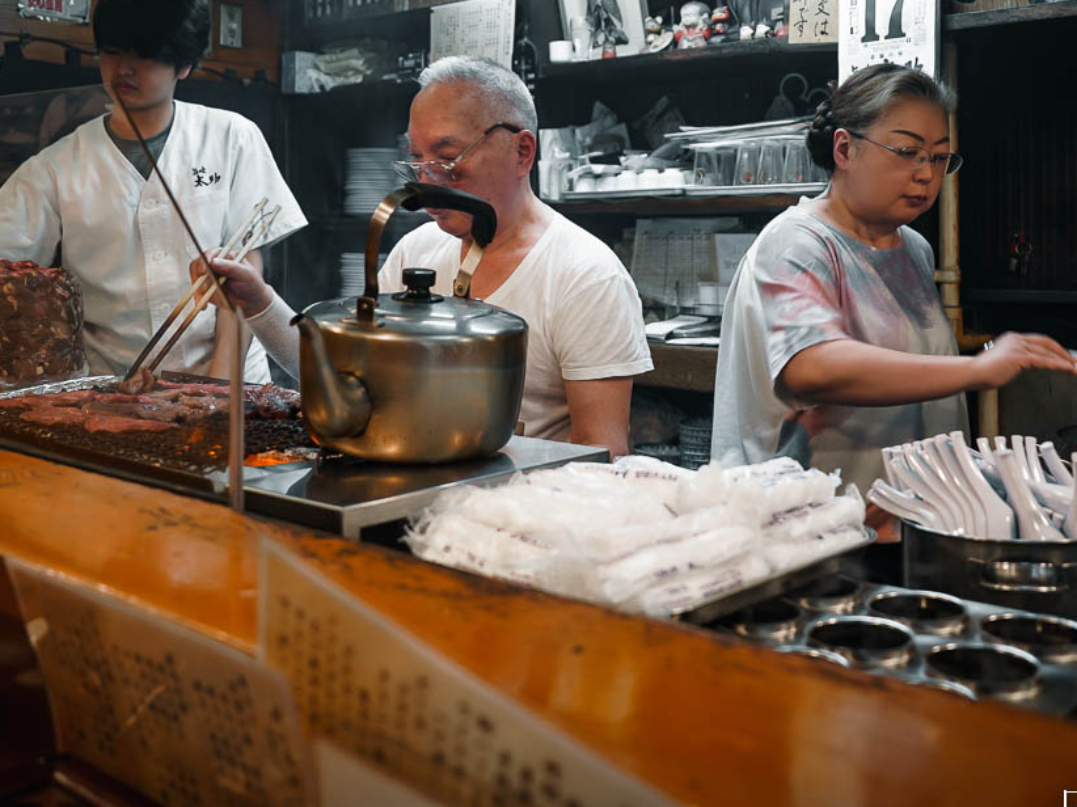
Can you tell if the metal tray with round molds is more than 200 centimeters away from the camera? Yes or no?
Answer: No
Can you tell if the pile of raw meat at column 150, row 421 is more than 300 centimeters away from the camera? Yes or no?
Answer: No
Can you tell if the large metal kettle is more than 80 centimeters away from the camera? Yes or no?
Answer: Yes
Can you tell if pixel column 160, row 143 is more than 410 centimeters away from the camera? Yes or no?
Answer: No
